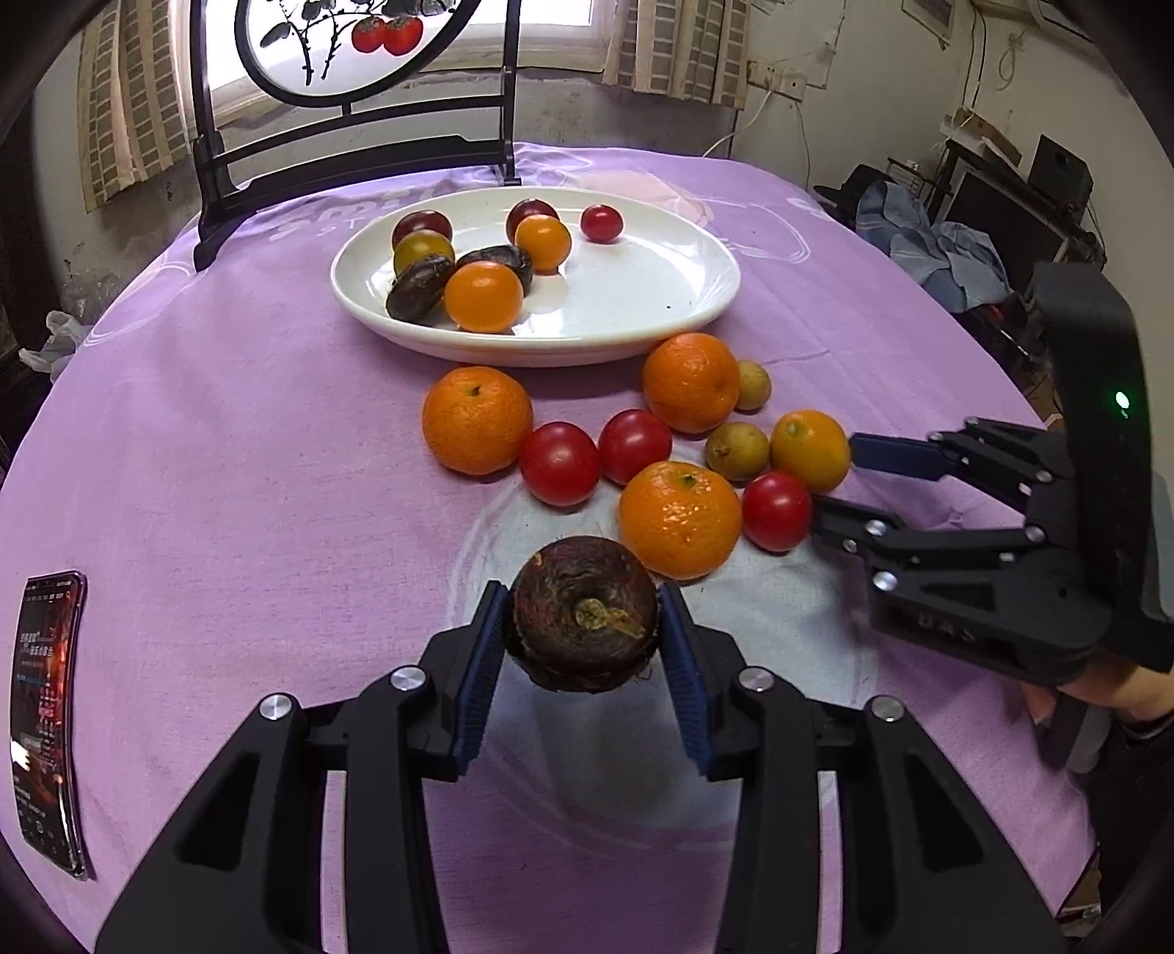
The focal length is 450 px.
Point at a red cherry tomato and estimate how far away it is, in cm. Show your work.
Pixel: (560, 459)
Endpoints: (554, 422), (565, 506)
Apparent size = √((565 − 554)² + (506 − 422)²) = 85 px
Actual size ≈ 3.1 cm
Distance from the camera = focal length × actual size / apparent size = 450 × 3.1 / 85 = 16.4 cm
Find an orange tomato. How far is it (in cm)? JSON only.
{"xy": [483, 296], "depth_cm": 19.5}
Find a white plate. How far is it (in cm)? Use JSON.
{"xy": [650, 286], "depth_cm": 27.0}
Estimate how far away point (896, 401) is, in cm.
24.1
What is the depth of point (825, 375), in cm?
24.7
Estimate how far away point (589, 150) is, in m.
0.474
